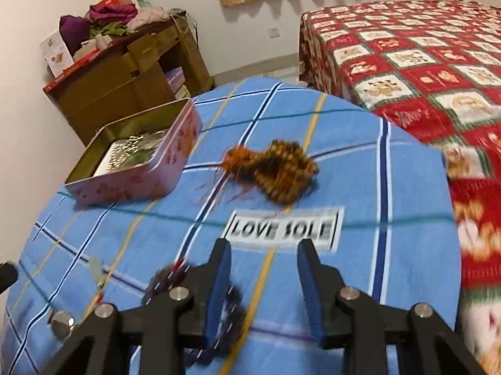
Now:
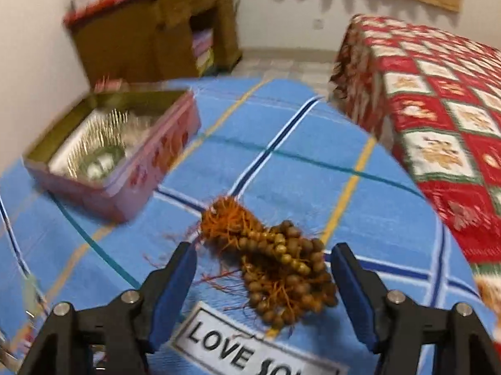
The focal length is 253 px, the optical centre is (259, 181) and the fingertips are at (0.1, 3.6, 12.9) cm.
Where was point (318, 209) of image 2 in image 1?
[296, 137]
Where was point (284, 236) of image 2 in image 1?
[275, 145]
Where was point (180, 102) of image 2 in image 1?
[185, 107]
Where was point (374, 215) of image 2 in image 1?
[333, 128]
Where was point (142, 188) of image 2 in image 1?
[175, 165]
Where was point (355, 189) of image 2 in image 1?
[317, 120]
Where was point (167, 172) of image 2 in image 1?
[188, 156]
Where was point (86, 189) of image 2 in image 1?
[134, 174]
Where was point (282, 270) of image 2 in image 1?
[279, 165]
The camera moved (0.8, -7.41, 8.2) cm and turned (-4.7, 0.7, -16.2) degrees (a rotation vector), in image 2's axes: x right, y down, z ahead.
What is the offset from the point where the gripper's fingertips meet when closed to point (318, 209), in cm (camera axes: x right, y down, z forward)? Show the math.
Same point in image 1: (296, 137)
Lens distortion: small
Corrected for the turn = (296, 137) rotated by (4.7, -0.7, 16.2) degrees = (307, 128)
Shift in y = 128 - 209 = -81 px
Pixels from centre = 128 - 181 = -53 px
Depth = (focal length · move down - pixels from centre · move ahead) / shift = (253 · (-7.41) - (-53) · 8.2) / (-81) = (-1874.73 - (-434.6)) / (-81) = -1440.13 / (-81) = 17.8 cm
Right of the camera = (x - centre x) · depth / focal length = (318 - 259) · 17.8 / 253 = 4.2 cm
Down from the camera = (y - centre y) · depth / focal length = (209 - 181) · 17.8 / 253 = 2.0 cm
Offset = (right, down, depth) - fingertips = (4.2, 2.0, 17.8) - (0.1, 3.6, 12.9) = (4.1, -1.6, 4.9) cm
Between the fingers? no
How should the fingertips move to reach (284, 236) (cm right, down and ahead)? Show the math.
Same point in image 1: (275, 145)
Lens distortion: small
Corrected for the turn = (275, 145) rotated by (4.7, -0.7, 16.2) degrees = (285, 129)
Shift in y = 129 - 236 = -107 px
Pixels from centre = 129 - 181 = -52 px
Depth = (focal length · move down - pixels from centre · move ahead) / shift = (253 · (-7.41) - (-52) · 8.2) / (-107) = (-1874.73 - (-426.4)) / (-107) = -1448.33 / (-107) = 13.5 cm
Right of the camera = (x - centre x) · depth / focal length = (284 - 259) · 13.5 / 253 = 1.3 cm
Down from the camera = (y - centre y) · depth / focal length = (236 - 181) · 13.5 / 253 = 2.9 cm
Offset = (right, down, depth) - fingertips = (1.3, 2.9, 13.5) - (0.1, 3.6, 12.9) = (1.2, -0.7, 0.6) cm
Between the fingers? maybe
